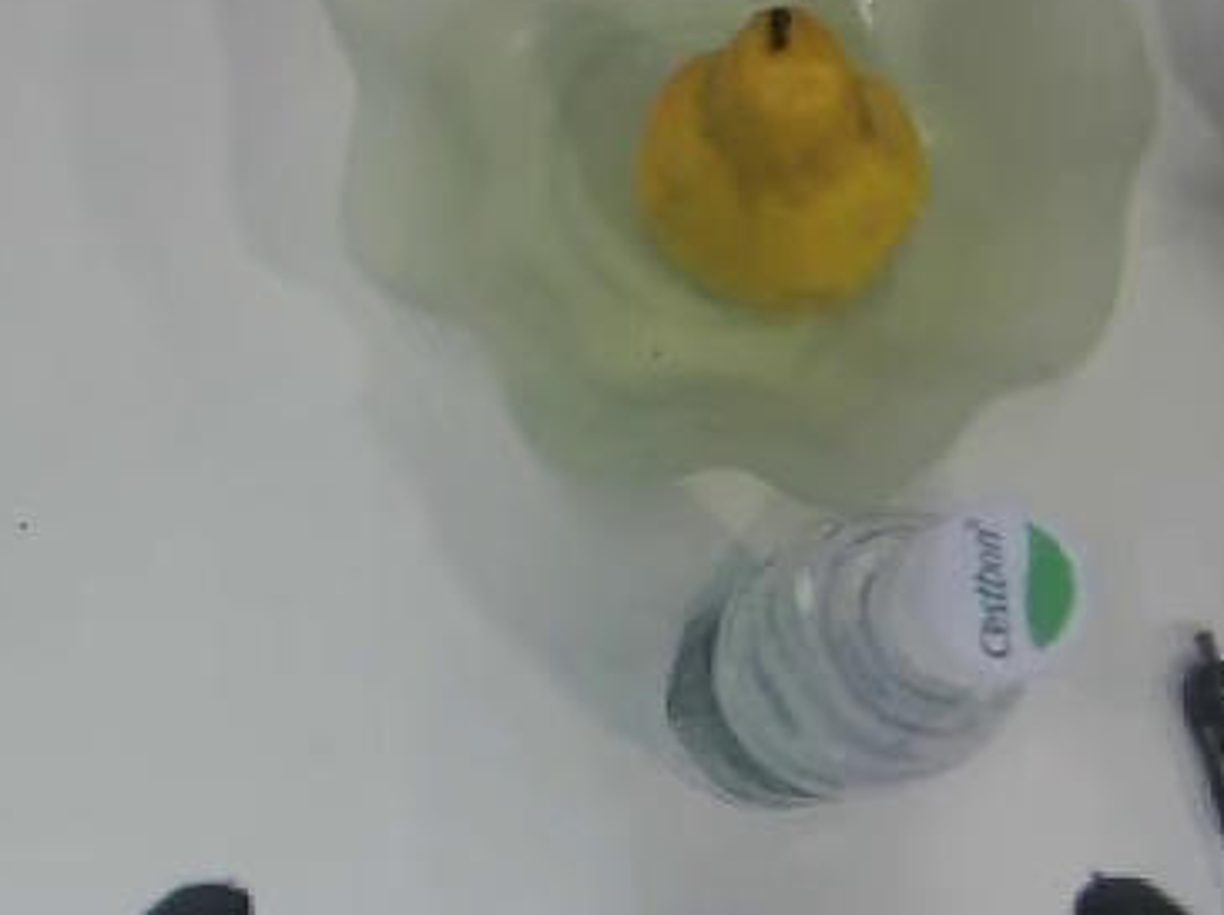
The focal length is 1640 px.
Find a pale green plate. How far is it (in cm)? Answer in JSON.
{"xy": [514, 18], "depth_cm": 46.0}
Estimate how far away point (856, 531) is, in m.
0.327
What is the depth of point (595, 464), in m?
0.452
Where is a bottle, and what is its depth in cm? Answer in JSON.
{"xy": [866, 655], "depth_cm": 30.1}
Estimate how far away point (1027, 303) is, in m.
0.437
